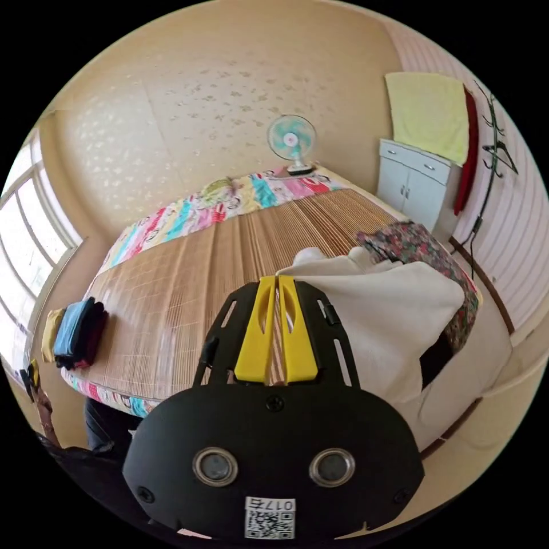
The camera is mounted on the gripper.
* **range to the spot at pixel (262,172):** 135 cm
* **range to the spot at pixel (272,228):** 73 cm
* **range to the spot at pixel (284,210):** 81 cm
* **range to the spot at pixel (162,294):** 60 cm
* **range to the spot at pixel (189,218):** 106 cm
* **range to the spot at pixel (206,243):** 77 cm
